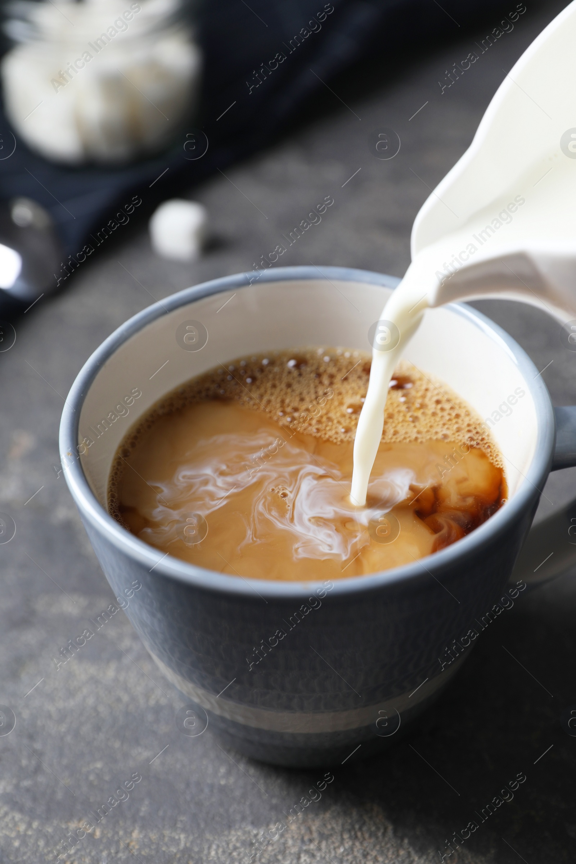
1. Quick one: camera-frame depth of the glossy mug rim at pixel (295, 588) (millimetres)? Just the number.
192
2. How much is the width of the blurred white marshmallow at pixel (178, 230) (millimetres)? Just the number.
16
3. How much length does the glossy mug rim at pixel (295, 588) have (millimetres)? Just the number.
82
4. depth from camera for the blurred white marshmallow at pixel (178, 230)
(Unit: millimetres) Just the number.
362
